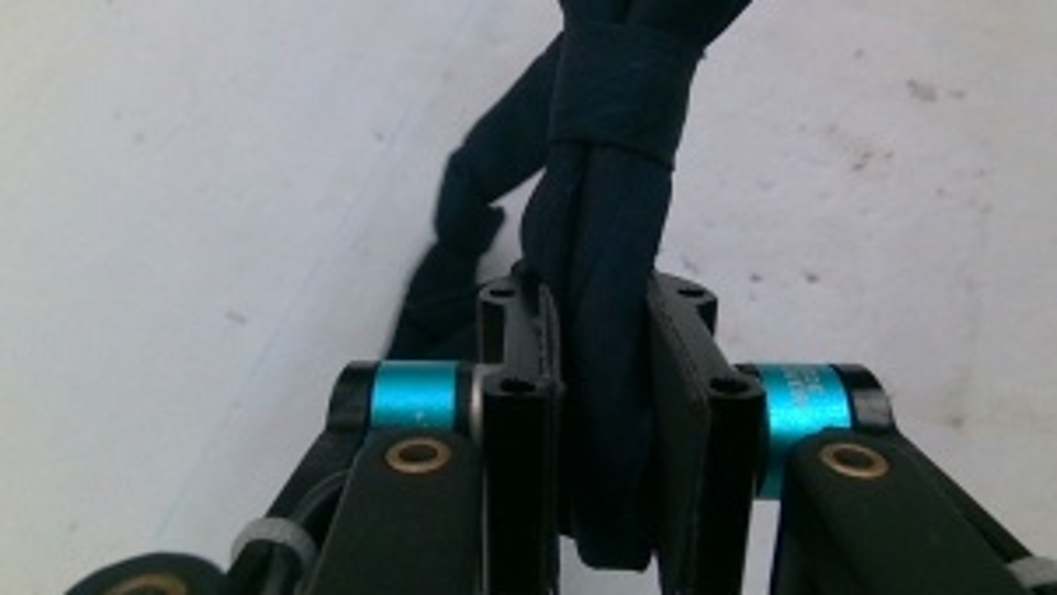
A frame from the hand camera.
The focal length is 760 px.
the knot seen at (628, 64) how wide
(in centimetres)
About 1.5 centimetres

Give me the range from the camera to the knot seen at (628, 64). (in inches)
About 3.2 inches

